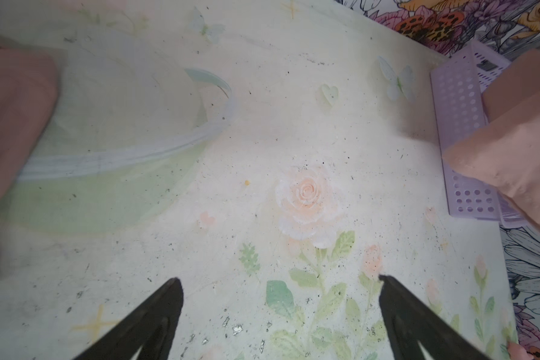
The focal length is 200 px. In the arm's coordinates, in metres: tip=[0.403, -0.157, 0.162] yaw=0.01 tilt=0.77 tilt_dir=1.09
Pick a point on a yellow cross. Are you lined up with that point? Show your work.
Yellow cross: at (93, 326)
Where the gripper would land if lowered straight down: (225, 249)
Error right in the image ~ -0.109 m
Error up in the image ~ -0.053 m
Image right, in the arm's axes = (cos(yaw), sin(yaw)) = (cos(0.01), sin(0.01)) = (1.000, 0.010)
Image up, in the arm's axes = (-sin(yaw), cos(yaw)) = (-0.010, 1.000)
Move = error right * image right + error up * image up = -0.109 * (1.000, 0.010) + (-0.053) * (-0.010, 1.000) = (-0.108, -0.054) m
Target = tip + move = (0.403, -0.157) + (-0.108, -0.054) = (0.295, -0.211) m
Length of the move = sqrt((-0.108)**2 + (-0.054)**2) = 0.121 m
Lined up (within 0.02 m)? 0.121 >= 0.02, so no
